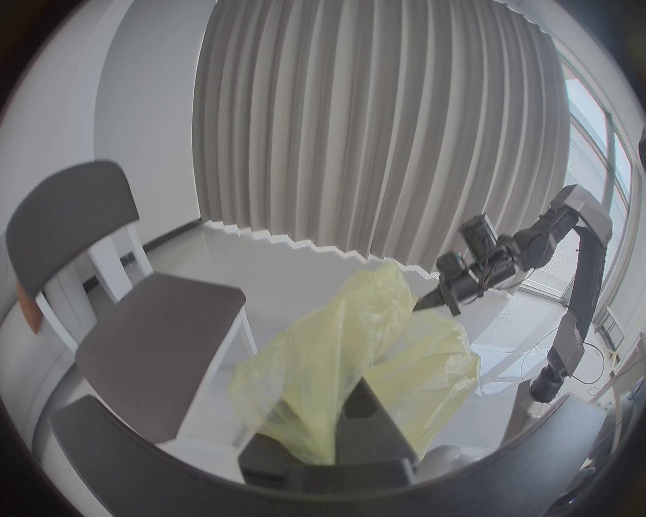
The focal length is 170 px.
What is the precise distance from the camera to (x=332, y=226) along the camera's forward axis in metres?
1.464

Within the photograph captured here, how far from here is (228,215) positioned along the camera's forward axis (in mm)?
1653

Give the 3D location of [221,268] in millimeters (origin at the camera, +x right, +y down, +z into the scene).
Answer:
(-750, 63, 1167)

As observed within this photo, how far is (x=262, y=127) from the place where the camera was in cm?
116.7

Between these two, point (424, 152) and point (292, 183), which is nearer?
point (424, 152)

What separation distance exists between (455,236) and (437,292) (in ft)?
4.132

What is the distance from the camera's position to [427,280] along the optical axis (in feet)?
4.263

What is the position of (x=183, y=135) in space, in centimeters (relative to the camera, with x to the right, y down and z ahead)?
(-138.3, -122.7, 118.2)

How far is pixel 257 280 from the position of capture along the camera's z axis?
1.107 m

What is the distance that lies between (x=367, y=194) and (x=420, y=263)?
29.74 inches

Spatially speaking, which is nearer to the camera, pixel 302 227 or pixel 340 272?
pixel 340 272

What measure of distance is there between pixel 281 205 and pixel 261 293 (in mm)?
823

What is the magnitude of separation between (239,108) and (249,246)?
3.978ft

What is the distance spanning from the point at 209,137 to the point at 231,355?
1.841 metres

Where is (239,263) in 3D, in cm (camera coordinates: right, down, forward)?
(-63.6, 3.2, 124.3)

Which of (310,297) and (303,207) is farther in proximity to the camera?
(303,207)

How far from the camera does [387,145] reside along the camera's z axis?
3.260 ft

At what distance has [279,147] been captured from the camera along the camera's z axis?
122.1 cm

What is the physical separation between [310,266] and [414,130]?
122.2cm

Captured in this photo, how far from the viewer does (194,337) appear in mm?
281

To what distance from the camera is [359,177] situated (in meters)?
1.167
